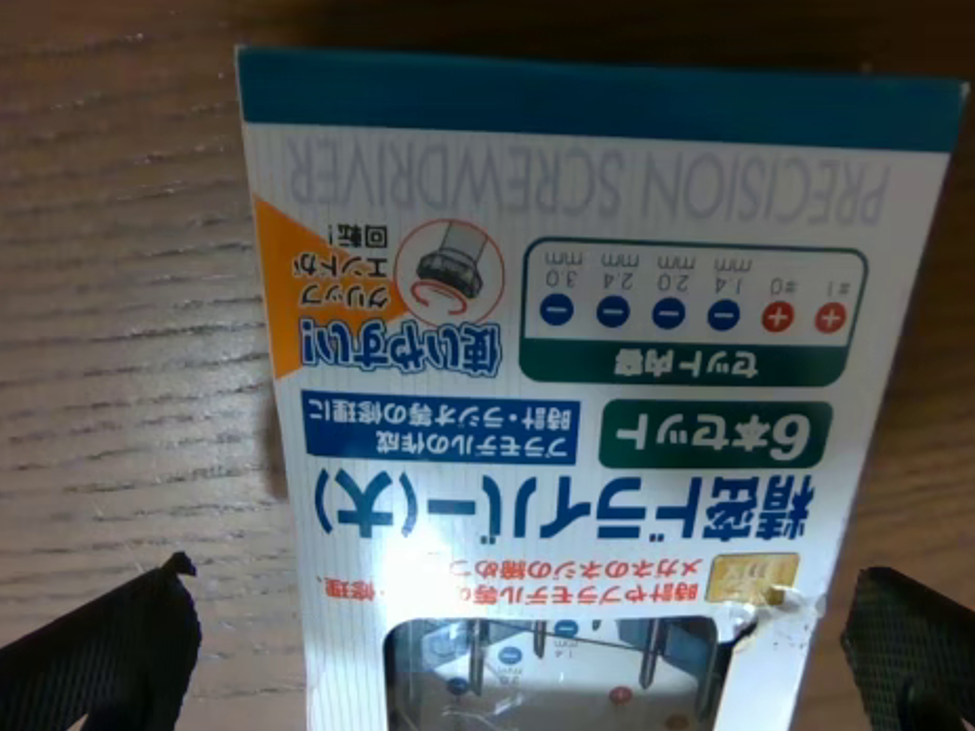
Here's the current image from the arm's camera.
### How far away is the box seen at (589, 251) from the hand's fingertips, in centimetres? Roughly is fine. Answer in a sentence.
The gap between the jaw tips and the box seen at (589, 251) is about 5 centimetres.

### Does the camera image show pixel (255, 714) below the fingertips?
Yes.

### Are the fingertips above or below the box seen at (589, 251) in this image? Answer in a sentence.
In the image, the fingertips are below the box seen at (589, 251).

